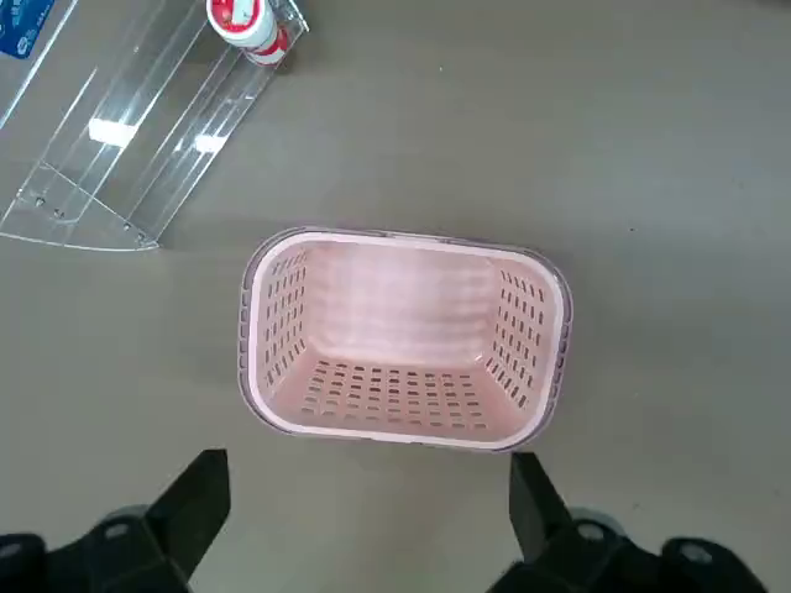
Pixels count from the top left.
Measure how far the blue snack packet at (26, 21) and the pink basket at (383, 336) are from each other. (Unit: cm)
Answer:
The distance is about 44.0 cm.
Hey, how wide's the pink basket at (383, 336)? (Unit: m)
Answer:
That'd be about 0.198 m.
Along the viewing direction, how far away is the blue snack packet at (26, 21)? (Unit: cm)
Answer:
The blue snack packet at (26, 21) sits about 34.0 cm away.
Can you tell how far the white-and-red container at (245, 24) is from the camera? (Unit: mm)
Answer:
It's 427 mm away.
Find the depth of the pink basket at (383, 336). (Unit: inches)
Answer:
It's 24.1 in away.
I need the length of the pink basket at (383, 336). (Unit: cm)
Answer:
around 29.6 cm
